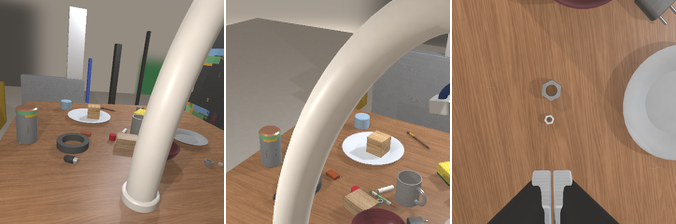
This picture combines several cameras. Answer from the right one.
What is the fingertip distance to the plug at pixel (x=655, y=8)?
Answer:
0.327 meters
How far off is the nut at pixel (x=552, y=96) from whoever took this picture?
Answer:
0.395 meters
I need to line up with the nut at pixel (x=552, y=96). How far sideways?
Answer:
0.002 meters to the right
